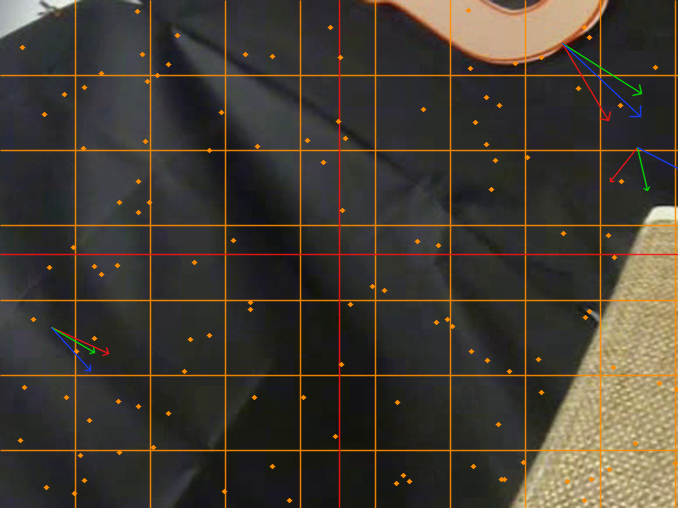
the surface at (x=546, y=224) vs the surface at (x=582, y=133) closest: the surface at (x=582, y=133)
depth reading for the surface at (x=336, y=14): 0.846 meters
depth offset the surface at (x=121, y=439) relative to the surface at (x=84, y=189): -0.148 meters
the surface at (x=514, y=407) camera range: 0.881 meters
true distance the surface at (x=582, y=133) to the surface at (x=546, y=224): 0.210 meters
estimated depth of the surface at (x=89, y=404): 0.695 meters
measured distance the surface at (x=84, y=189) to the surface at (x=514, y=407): 0.806 meters
